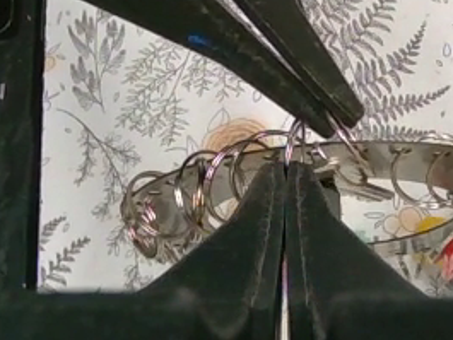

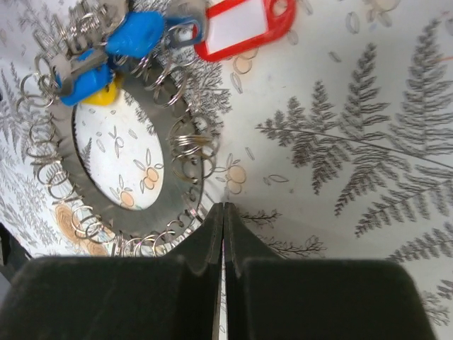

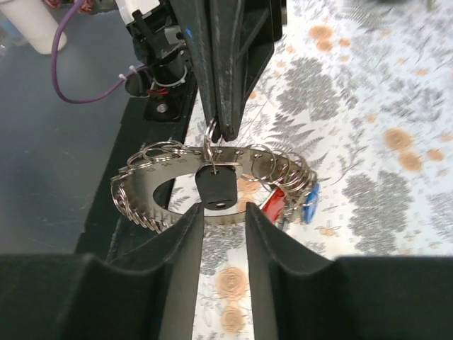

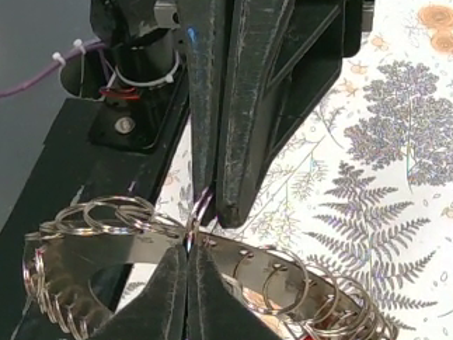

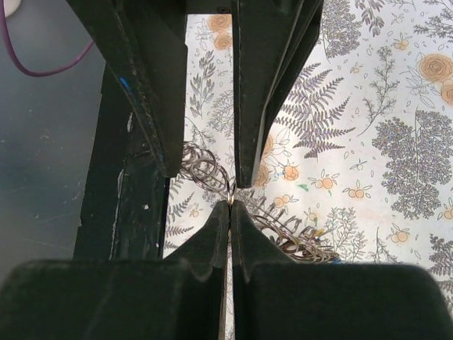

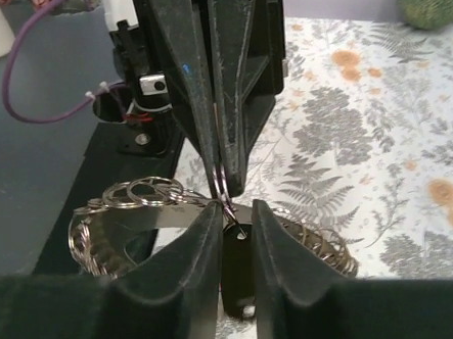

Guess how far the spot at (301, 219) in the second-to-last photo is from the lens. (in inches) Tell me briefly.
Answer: Estimated at 14 inches.
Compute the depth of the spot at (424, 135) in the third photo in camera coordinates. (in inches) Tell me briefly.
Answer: Approximately 17 inches.
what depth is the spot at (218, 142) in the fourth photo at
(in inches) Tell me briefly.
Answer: Around 6 inches.
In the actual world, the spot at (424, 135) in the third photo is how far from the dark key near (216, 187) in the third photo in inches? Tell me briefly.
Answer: 16 inches
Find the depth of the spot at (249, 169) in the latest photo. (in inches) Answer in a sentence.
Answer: It's 20 inches away.
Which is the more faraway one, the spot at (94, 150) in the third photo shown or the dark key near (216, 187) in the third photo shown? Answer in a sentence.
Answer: That would be the spot at (94, 150) in the third photo shown.
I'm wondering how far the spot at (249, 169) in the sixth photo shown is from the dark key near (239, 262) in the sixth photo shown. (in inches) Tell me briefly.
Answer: approx 15 inches
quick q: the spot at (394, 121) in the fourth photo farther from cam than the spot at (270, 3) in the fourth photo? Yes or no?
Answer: Yes
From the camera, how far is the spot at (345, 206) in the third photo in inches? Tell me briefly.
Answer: Approximately 15 inches.
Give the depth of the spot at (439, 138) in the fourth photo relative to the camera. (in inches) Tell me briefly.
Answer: Around 20 inches.
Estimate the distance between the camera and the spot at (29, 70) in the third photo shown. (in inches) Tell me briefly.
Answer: Around 25 inches.
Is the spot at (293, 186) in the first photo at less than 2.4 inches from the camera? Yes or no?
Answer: No
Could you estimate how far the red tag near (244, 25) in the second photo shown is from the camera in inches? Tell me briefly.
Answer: Close to 5 inches.
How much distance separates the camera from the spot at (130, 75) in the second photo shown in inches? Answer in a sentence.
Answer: The camera is 6 inches from the spot at (130, 75) in the second photo shown.
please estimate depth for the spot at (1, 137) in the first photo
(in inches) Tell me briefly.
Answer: 16 inches.
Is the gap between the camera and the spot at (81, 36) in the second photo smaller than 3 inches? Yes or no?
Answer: No
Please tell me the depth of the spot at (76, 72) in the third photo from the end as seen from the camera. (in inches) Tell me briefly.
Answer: 23 inches.
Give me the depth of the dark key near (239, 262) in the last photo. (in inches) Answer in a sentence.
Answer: That's 6 inches.
